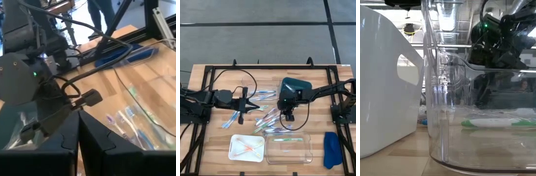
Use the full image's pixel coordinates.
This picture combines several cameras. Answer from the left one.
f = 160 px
Operator: distance from camera to the spot at x=14, y=76?
A. 0.22 meters
B. 0.36 meters
Robot: A
Operator: Can you tell how far the spot at x=54, y=95 is from the camera?
A. 0.12 meters
B. 0.26 meters
Robot: B
Operator: Give an estimate of the distance between the spot at x=108, y=111 and the spot at x=54, y=95.
A. 0.13 meters
B. 0.21 meters
Robot: B
Operator: Does the spot at x=31, y=57 lie farther from the camera than the spot at x=151, y=88?
A. Yes
B. No
Robot: B
Operator: For my depth test, please say which of the spot at x=144, y=159 and the spot at x=151, y=12 is the farther object.
A. the spot at x=144, y=159
B. the spot at x=151, y=12
Robot: B
